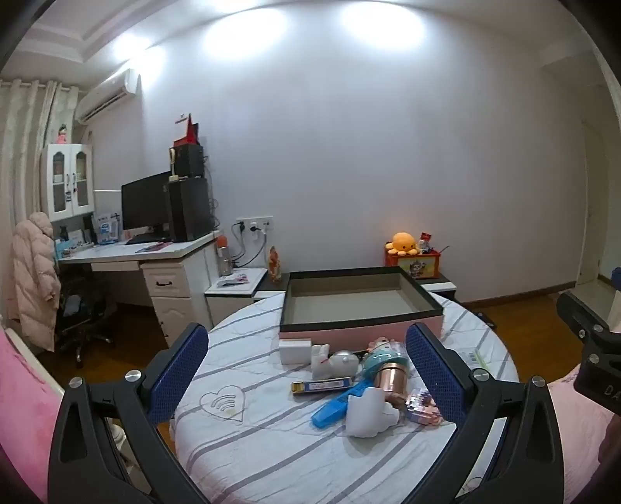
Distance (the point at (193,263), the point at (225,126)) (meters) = 0.93
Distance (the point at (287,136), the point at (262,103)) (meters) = 0.30
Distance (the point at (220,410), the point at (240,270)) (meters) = 1.38
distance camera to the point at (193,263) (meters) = 1.19
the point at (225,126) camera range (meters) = 1.37
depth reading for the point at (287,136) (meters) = 1.37
